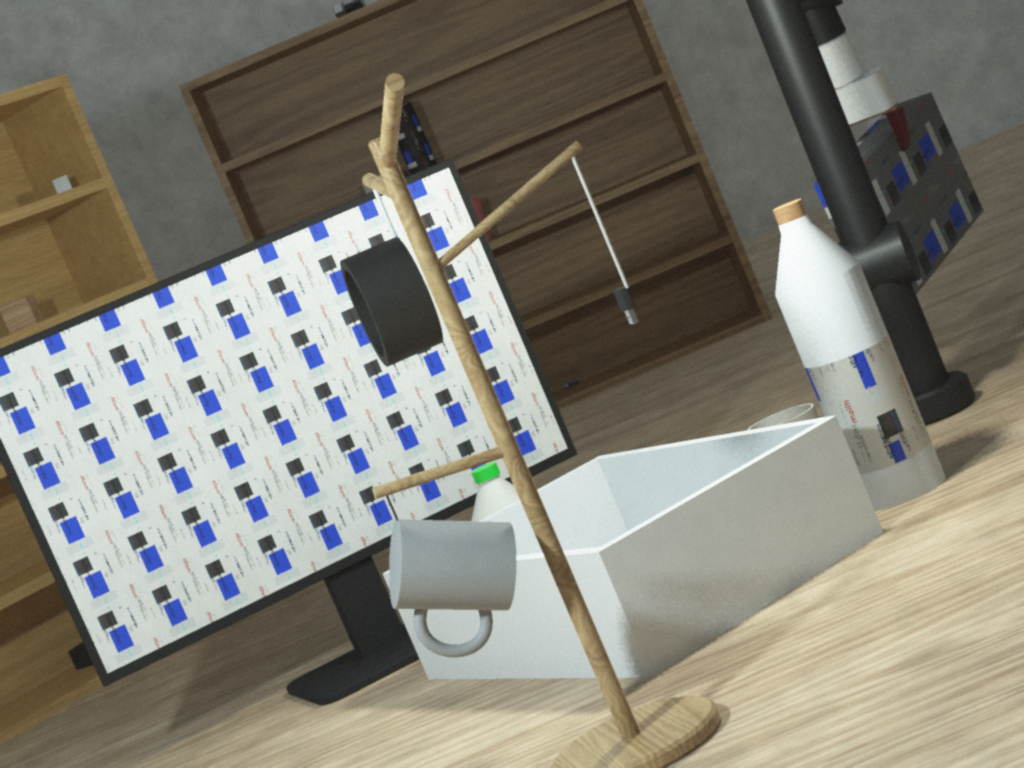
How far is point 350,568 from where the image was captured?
231.7 cm

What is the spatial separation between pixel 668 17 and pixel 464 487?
10.943ft

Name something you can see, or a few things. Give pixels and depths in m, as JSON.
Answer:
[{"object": "monitor", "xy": [259, 438], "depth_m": 2.276}]

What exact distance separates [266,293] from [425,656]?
449 millimetres

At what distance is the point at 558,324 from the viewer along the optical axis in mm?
3908

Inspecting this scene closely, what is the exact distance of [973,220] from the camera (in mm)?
2795

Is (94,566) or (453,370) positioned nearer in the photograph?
(94,566)

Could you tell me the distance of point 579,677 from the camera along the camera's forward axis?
189.9 cm

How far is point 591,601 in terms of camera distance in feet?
6.00

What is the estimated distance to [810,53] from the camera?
7.597 feet

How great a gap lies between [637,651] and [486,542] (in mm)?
300

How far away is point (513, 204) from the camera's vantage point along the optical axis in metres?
1.58

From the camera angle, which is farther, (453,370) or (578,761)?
(453,370)

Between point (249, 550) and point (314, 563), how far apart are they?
7.5cm

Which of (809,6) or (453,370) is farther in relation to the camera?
(809,6)

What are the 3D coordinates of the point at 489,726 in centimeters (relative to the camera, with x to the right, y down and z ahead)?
(-2.0, 30.7, 186.5)

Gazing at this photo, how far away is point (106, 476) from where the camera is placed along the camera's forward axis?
2215mm

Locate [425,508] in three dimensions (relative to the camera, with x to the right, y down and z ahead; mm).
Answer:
(-97, 140, 2341)
